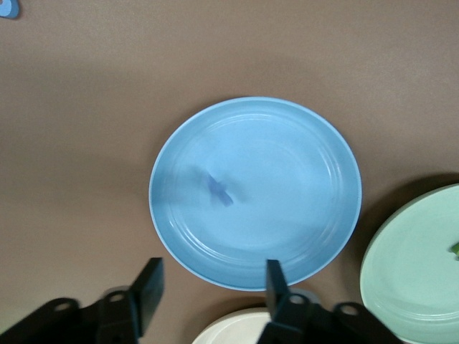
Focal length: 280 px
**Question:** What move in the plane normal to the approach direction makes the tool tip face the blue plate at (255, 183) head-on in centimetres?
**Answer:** right 3.4 and up 4.4

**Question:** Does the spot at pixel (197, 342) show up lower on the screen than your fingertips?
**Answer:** yes

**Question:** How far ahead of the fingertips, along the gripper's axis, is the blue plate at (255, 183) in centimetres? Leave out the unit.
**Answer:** 11.6

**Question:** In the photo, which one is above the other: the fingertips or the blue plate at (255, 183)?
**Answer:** the blue plate at (255, 183)

